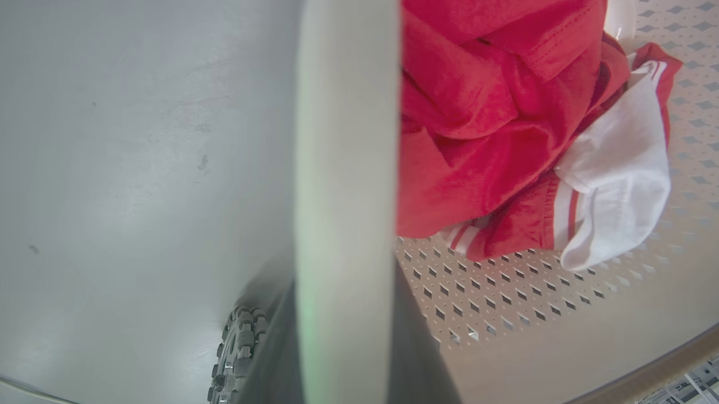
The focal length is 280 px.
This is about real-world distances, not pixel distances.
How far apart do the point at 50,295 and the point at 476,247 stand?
538mm

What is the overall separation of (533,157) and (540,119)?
0.024 metres

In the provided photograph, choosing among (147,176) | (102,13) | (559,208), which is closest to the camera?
(559,208)

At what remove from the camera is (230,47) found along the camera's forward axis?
0.277 m

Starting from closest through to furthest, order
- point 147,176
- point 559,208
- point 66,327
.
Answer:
point 559,208 < point 147,176 < point 66,327

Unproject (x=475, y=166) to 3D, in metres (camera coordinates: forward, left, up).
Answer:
(0.182, -0.075, 0.023)

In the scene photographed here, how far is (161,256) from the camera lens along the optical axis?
37.2 cm

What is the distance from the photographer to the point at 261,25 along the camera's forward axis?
0.272m

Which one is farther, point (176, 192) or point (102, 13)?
point (176, 192)

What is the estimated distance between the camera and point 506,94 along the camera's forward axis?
168 mm

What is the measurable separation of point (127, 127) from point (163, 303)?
26.2 centimetres

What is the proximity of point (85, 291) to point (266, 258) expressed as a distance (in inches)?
9.70

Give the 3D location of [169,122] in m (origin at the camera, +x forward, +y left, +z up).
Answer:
(0.295, 0.205, 0.086)

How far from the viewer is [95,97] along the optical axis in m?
0.266

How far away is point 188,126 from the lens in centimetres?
30.2

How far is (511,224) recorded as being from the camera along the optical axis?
0.199 metres

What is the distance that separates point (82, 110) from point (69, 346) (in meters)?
0.380

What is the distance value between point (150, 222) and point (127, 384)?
0.335 metres

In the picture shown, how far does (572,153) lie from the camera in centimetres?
18.8

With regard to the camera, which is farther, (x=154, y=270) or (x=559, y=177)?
(x=154, y=270)

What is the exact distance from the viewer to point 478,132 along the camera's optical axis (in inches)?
6.64

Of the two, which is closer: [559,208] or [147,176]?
[559,208]

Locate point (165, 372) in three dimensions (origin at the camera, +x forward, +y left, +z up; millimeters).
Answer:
(463, 327, -289)
